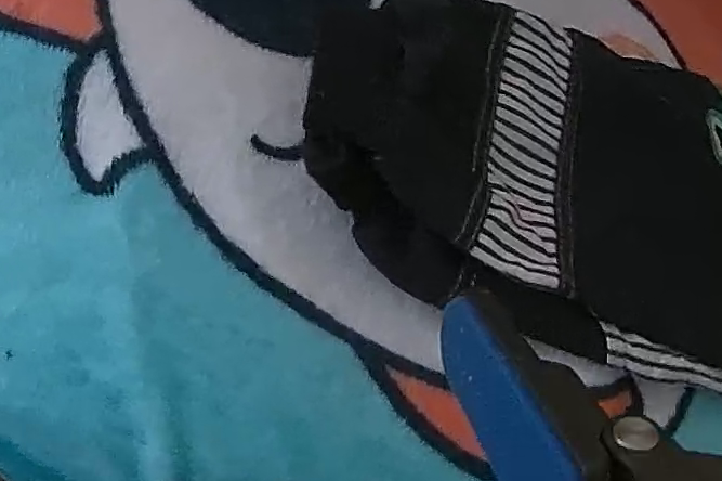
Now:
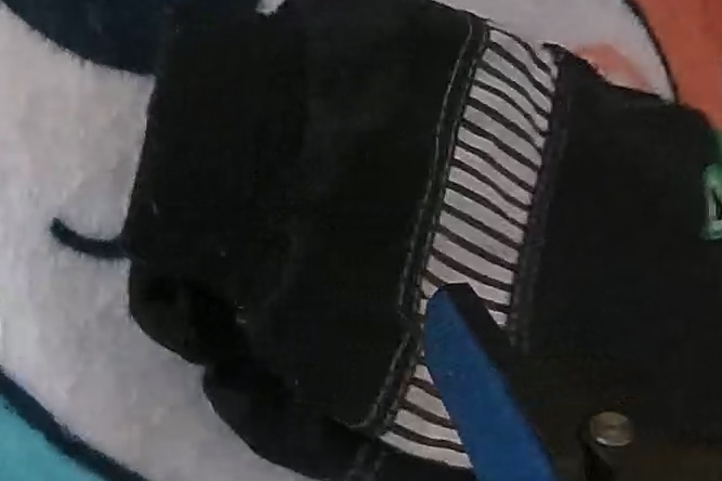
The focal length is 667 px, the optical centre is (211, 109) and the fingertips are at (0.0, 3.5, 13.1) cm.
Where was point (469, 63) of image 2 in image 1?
[503, 32]
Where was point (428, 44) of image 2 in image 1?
[473, 19]
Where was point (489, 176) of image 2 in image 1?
[527, 102]
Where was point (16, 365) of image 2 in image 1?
[228, 226]
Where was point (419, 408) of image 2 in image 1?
[494, 237]
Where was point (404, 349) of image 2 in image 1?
[479, 193]
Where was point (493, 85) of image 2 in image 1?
[522, 46]
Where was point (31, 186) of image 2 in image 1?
[236, 118]
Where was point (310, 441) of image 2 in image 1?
[426, 262]
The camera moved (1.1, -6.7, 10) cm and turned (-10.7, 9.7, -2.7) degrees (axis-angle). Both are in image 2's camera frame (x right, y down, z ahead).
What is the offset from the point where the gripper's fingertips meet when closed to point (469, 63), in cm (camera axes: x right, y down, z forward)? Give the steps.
In image 1: (503, 32)
Lens distortion: large, but it has little effect on this depth
Without the rotation = (503, 32) rotated by (10.7, -9.7, 2.7) degrees = (390, -79)
Disparity in y = -79 - 63 = -142 px
Pixels from centre = -79 - 109 = -188 px
Depth = (focal length × move down - pixels from centre × move ahead) / disparity = (667 × (-6.7) - (-188) × 10) / (-142) = (-4468.9 - (-1880)) / (-142) = -2588.9 / (-142) = 18.2 cm
Right of the camera ≈ 7.5 cm
Down from the camera ≈ -1.3 cm
Offset = (right, down, depth) - fingertips = (7.5, -1.3, 18.2) - (0.0, 3.5, 13.1) = (7.5, -4.8, 5.1) cm
Between the fingers? no
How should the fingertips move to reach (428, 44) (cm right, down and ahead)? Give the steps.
In image 1: (473, 19)
Lens distortion: large, but it has little effect on this depth
Without the rotation = (473, 19) rotated by (10.7, -9.7, 2.7) degrees = (364, -95)
Disparity in y = -95 - 44 = -139 px
Pixels from centre = -95 - 109 = -204 px
Depth = (focal length × move down - pixels from centre × move ahead) / disparity = (667 × (-6.7) - (-204) × 10) / (-139) = (-4468.9 - (-2040)) / (-139) = -2428.9 / (-139) = 17.5 cm
Right of the camera ≈ 5.9 cm
Down from the camera ≈ -1.8 cm
Offset = (right, down, depth) - fingertips = (5.9, -1.8, 17.5) - (0.0, 3.5, 13.1) = (5.9, -5.3, 4.4) cm
Between the fingers? no
